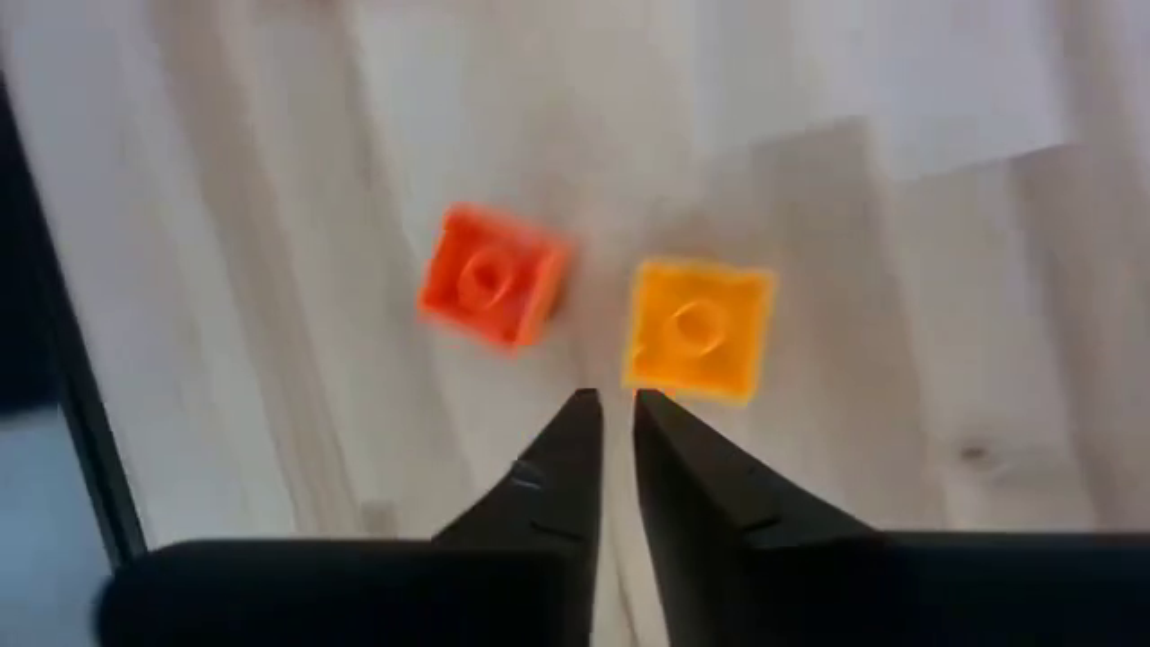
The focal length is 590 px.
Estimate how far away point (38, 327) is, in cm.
22.2
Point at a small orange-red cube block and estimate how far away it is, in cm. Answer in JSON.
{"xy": [493, 275], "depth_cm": 15.6}
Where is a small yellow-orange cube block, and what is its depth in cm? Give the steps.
Pixel: (698, 324)
Edge pixels: (632, 319), (765, 339)
Apparent size = √((765 − 632)² + (339 − 319)²) = 134 px
Physical size ≈ 3.3 cm
Distance from the camera = focal length × physical size ÷ apparent size = 590 × 3.3 ÷ 134 = 14.5 cm
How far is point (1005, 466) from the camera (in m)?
0.154
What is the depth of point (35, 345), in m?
0.223
